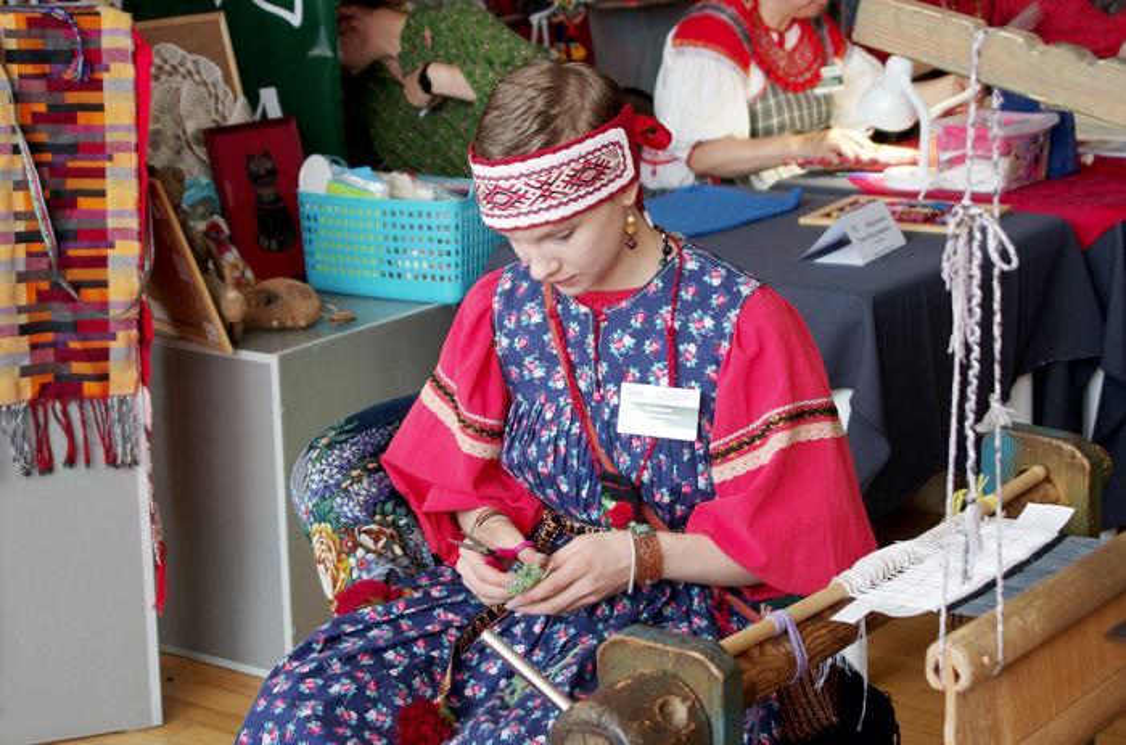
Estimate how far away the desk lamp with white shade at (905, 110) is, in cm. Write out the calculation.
Edges: (973, 81), (921, 195)
Physical size ≈ 26.5 cm
Apparent size = sqrt((973 - 921)^2 + (195 - 81)^2) = 125 px
Focal length ≈ 1660 px
Depth = focal length * physical size / apparent size = 1660 * 26.5 / 125 = 351.9 cm
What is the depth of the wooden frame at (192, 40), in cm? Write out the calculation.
Edges: (138, 23), (241, 82)
Physical size ≈ 24.6 cm
Apparent size = sqrt((241 - 138)^2 + (82 - 23)^2) = 119 px
Depth = focal length * physical size / apparent size = 1660 * 24.6 / 119 = 343.2 cm
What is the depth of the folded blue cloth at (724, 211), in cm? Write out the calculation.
Edges: (653, 222), (800, 189)
Physical size ≈ 30.4 cm
Apparent size = sqrt((800 - 653)^2 + (222 - 189)^2) = 151 px
Depth = focal length * physical size / apparent size = 1660 * 30.4 / 151 = 334.2 cm
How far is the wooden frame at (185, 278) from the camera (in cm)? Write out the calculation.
Edges: (151, 178), (227, 352)
Physical size ≈ 33.5 cm
Apparent size = sqrt((227 - 151)^2 + (352 - 178)^2) = 190 px
Depth = focal length * physical size / apparent size = 1660 * 33.5 / 190 = 292.7 cm
